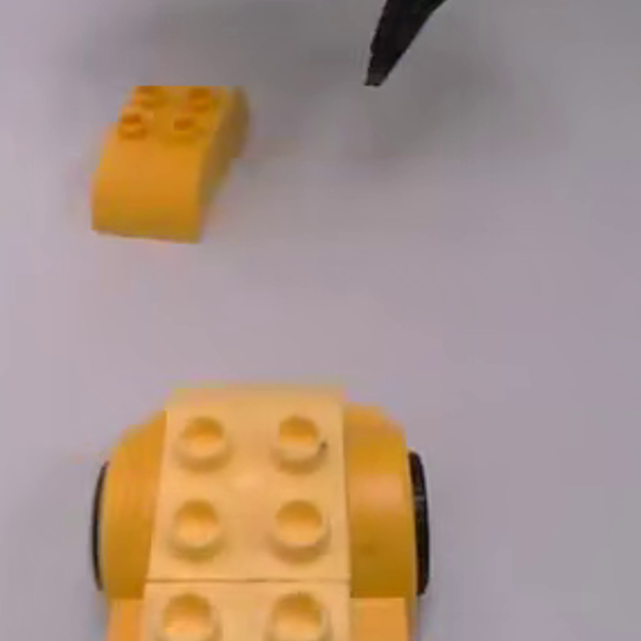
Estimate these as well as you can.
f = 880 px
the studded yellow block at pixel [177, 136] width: 3.4 cm
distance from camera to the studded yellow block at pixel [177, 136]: 24.9 cm
